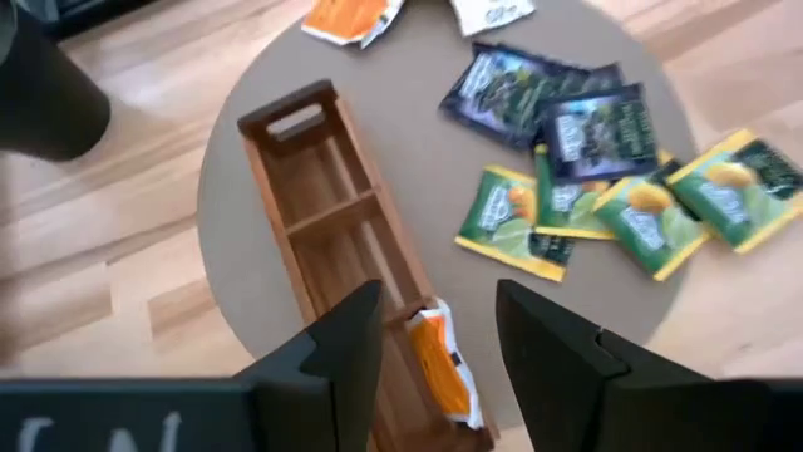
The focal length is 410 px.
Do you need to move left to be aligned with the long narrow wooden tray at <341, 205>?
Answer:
yes
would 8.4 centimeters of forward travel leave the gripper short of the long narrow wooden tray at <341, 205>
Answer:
yes
